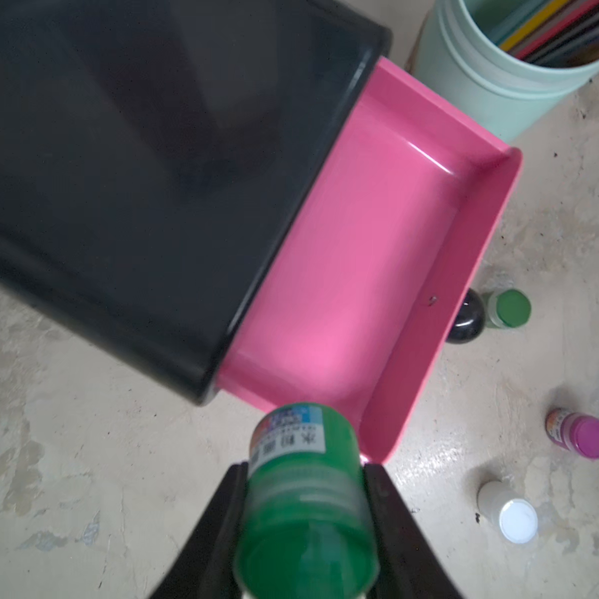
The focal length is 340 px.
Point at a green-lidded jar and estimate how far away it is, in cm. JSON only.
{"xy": [305, 554], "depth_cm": 6.8}
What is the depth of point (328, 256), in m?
0.189
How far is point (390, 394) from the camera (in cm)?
17.6
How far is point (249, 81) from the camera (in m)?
0.141
